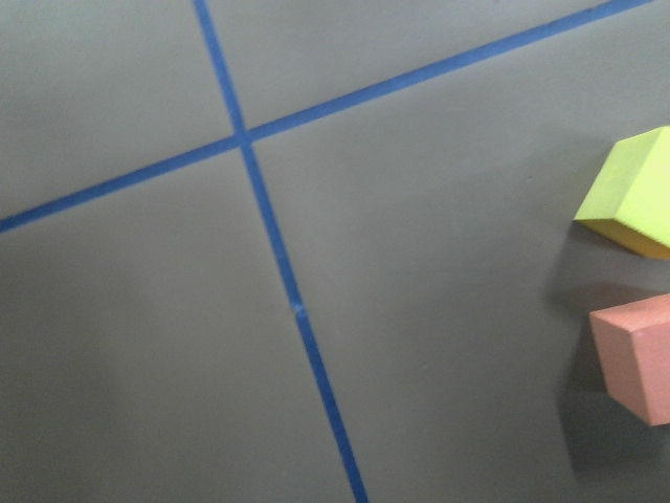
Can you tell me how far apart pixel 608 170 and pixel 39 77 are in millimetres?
422

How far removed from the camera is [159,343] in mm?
372

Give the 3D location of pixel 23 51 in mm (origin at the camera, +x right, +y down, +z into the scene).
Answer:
(-238, -155, 369)

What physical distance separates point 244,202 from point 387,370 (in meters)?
0.164

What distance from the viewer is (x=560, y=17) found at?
34.3 centimetres

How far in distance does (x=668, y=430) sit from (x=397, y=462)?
0.649 ft

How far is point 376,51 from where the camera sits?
353 mm

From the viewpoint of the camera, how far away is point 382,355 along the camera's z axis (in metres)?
0.362

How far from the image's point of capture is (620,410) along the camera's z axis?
1.157ft

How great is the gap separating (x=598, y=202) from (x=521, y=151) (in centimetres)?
6.3

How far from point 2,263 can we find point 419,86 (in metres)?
0.345

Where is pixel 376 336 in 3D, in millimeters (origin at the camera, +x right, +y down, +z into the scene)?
(30, 61, 362)

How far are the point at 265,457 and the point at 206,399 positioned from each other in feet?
0.205

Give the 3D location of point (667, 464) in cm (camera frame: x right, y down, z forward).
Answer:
(24.2, 15.3, 35.2)

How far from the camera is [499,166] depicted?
35.1cm

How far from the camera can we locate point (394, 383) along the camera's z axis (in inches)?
14.28

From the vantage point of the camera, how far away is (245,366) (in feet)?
1.210

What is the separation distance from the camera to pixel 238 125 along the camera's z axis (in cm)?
36.2
